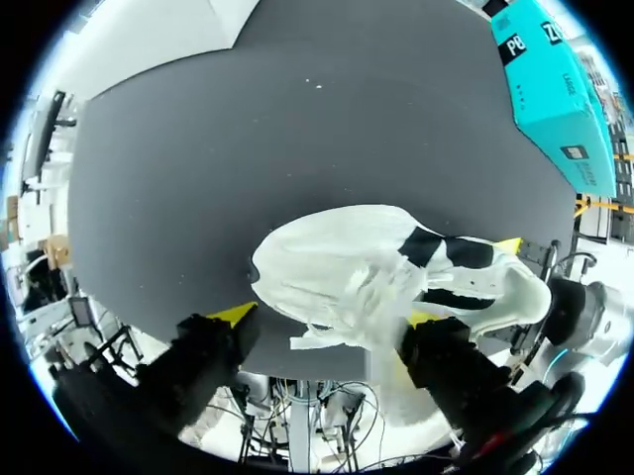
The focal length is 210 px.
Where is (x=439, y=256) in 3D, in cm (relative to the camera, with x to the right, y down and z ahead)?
(8.6, 1.7, 13.5)

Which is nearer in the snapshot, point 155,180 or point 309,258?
point 309,258

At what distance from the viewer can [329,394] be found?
2.519 ft

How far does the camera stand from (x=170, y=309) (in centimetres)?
20.7

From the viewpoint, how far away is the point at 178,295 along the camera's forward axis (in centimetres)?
20.4

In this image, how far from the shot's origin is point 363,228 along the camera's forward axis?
0.149 metres

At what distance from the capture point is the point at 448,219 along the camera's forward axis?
7.91 inches

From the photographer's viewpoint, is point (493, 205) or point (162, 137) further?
point (493, 205)

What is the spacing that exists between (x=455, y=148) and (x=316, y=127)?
0.512ft

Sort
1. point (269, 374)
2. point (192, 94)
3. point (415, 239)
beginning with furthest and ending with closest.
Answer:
point (269, 374)
point (192, 94)
point (415, 239)

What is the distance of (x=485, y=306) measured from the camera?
17.3 cm

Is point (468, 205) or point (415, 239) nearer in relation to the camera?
point (415, 239)

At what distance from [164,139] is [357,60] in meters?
0.233

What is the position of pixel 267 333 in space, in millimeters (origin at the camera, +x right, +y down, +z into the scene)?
(-62, 117, 216)

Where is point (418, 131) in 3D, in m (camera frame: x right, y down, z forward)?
(0.101, -0.107, 0.183)

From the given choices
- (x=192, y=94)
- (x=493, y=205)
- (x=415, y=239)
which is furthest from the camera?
(x=493, y=205)

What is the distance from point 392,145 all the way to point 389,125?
22mm

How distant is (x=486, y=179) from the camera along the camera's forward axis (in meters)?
0.194

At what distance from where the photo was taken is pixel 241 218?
0.193 meters

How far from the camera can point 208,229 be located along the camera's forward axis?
0.633ft

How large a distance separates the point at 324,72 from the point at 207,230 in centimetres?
20.4

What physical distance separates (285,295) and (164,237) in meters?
0.167

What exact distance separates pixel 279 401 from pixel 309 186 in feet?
3.514
